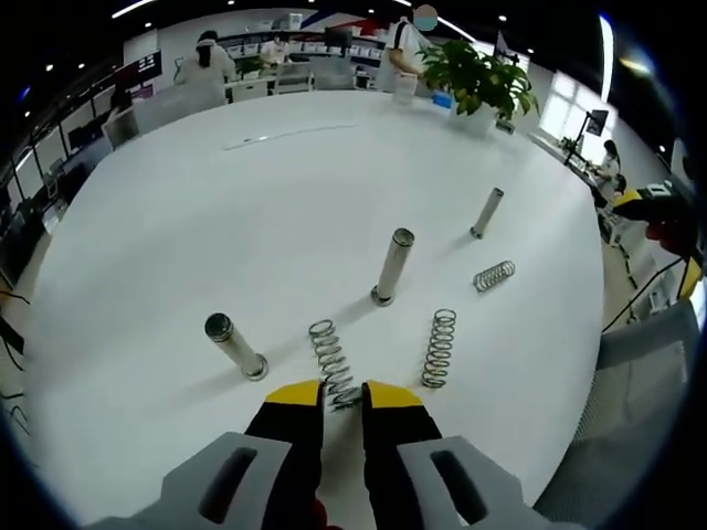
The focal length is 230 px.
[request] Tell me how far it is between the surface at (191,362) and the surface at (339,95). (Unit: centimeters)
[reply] 100 centimeters
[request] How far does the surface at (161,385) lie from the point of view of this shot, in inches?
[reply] 4 inches
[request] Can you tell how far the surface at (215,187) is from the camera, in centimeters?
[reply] 24 centimeters
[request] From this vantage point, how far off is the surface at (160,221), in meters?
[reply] 0.20 meters
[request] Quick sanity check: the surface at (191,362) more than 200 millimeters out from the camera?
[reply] no
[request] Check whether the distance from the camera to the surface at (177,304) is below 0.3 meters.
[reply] yes
